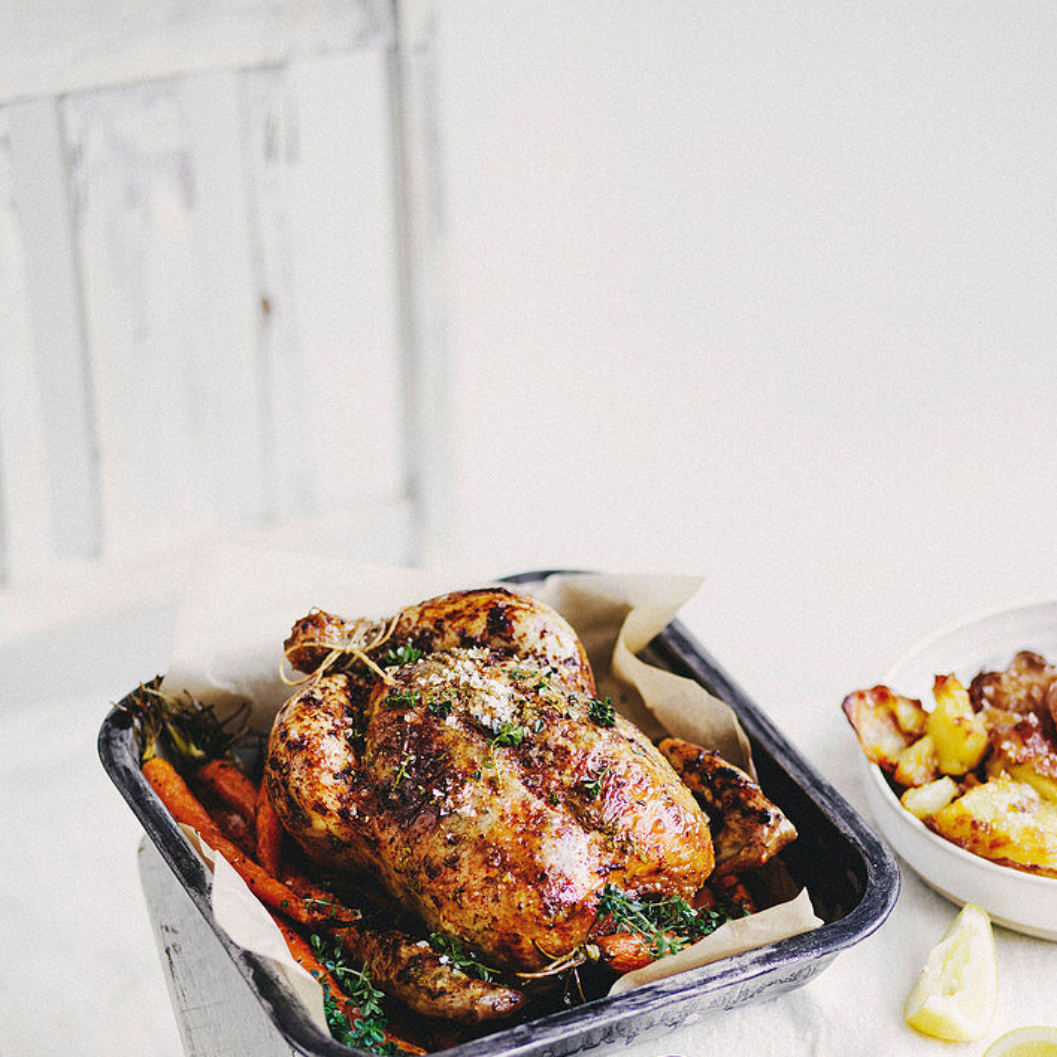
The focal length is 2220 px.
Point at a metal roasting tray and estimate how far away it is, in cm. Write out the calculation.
Location: (611, 1018)
Edge pixels: (236, 966), (895, 881)
Span in the image = sqrt((895 - 236)**2 + (966 - 881)**2) = 664 px
Actual span ~ 25.2 cm
Distance = focal length * actual span / span in the image = 2220 * 25.2 / 664 = 84.3 cm
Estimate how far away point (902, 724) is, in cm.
97.0
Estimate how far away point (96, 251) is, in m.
1.240
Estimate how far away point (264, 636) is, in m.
0.972
